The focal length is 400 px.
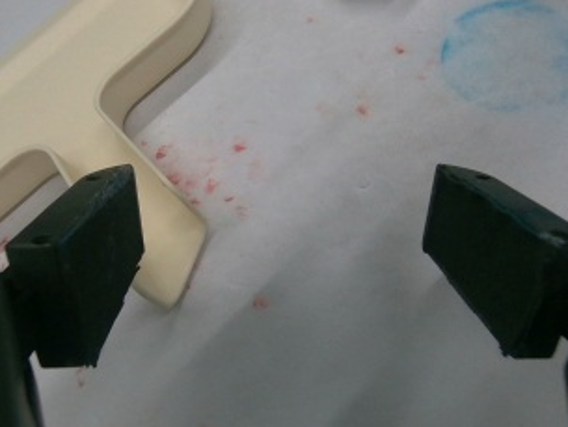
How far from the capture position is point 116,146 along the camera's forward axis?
160 mm

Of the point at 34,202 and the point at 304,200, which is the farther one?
the point at 34,202

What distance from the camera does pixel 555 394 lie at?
0.10m

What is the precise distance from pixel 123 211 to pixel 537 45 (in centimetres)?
14.0

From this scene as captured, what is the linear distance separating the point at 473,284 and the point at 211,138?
103 mm

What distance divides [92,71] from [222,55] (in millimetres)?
66

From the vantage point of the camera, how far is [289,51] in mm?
161

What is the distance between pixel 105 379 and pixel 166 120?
98 millimetres

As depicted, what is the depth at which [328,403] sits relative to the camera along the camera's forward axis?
4.11 inches

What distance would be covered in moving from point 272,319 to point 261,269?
0.02 m

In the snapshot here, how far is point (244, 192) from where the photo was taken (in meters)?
0.14

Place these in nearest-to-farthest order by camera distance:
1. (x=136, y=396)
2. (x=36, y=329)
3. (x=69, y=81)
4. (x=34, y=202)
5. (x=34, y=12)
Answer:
(x=36, y=329), (x=136, y=396), (x=34, y=202), (x=69, y=81), (x=34, y=12)

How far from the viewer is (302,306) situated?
0.383ft

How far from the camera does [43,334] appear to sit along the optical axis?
0.214 feet

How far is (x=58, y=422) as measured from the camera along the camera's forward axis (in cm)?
11.7

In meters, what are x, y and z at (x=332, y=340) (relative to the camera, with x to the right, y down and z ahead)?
(0.013, 0.035, 0.111)

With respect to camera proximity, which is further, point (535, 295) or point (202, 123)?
point (202, 123)

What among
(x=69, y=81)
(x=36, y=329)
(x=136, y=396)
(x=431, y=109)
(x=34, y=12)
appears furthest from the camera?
(x=34, y=12)

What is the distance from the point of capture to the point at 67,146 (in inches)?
6.55

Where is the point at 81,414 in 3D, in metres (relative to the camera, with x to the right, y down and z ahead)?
(-0.061, 0.061, 0.117)

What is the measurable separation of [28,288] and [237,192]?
0.08 meters

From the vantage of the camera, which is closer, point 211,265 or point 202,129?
point 211,265

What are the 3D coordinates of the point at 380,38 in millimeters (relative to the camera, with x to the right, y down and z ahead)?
(36, -66, 154)
